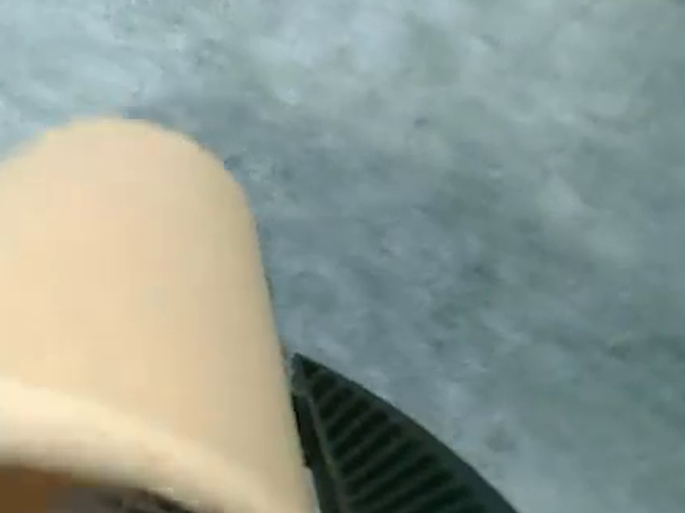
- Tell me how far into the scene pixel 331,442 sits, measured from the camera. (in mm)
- 111 millimetres.
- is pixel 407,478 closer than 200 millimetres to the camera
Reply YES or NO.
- YES.
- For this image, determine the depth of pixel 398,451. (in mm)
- 107 millimetres.
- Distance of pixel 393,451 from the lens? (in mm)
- 107 millimetres.
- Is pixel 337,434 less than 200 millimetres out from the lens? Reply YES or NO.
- YES.
